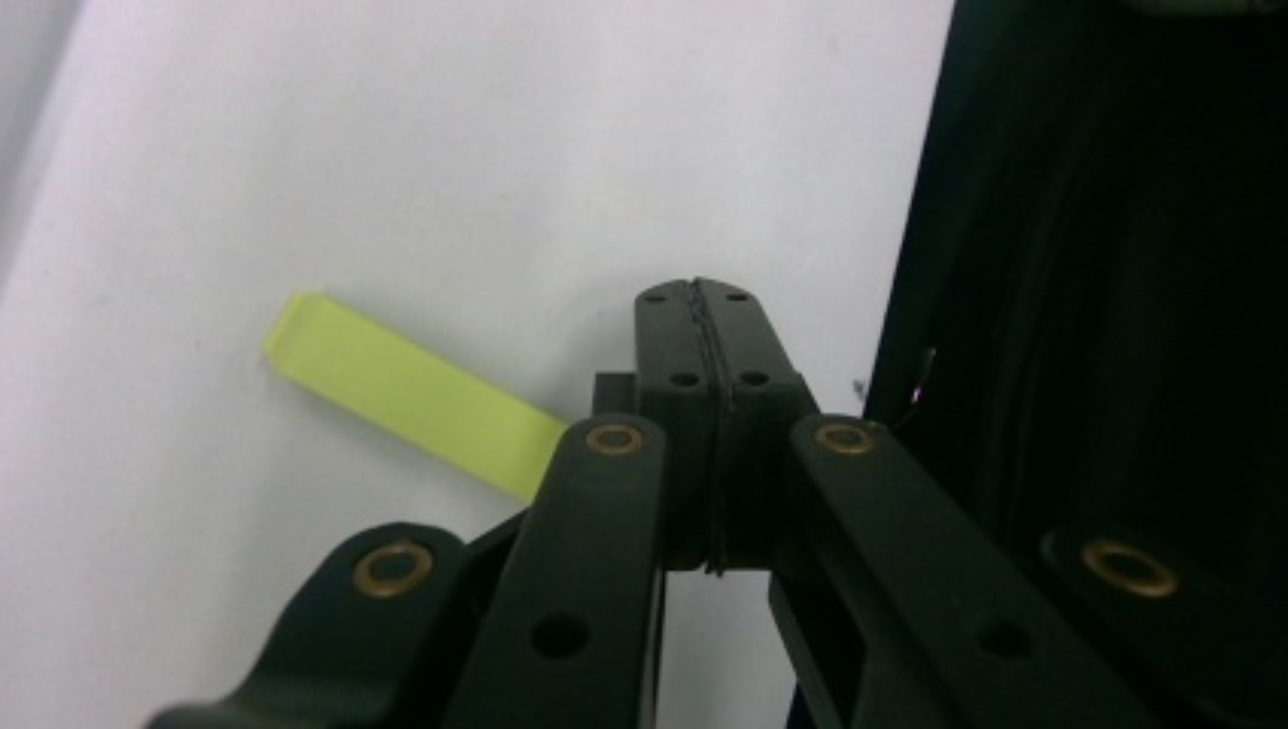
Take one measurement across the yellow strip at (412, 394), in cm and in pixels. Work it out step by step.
Actual size ≈ 1.3 cm
Opposite edges: (392, 433), (433, 355)
Size in the image = √((433 - 392)² + (433 - 355)²) = 88 px
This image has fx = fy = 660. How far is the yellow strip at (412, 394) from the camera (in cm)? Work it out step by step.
Depth = focal length · actual size / size in the image = 660 · 1.3 / 88 = 9.8 cm
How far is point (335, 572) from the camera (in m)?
0.059
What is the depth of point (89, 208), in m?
0.099
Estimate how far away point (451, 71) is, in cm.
10.9
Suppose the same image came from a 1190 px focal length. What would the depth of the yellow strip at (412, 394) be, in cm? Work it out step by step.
Depth = focal length · actual size / size in the image = 1190 · 1.3 / 88 = 17.6 cm
